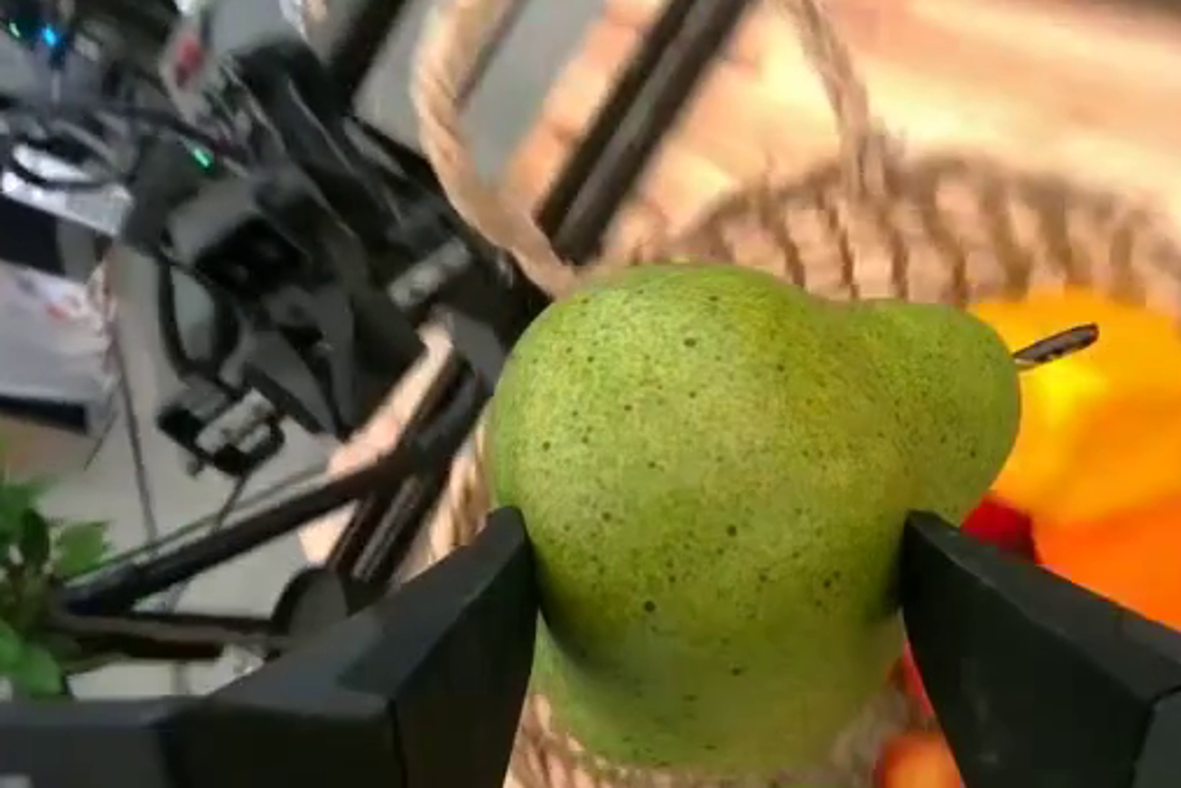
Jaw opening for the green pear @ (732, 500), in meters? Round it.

Roughly 0.06m.

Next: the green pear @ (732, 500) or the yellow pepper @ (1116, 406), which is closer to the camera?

The nearer one is the green pear.

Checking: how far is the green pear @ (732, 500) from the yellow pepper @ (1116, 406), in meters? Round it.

They're about 0.19m apart.

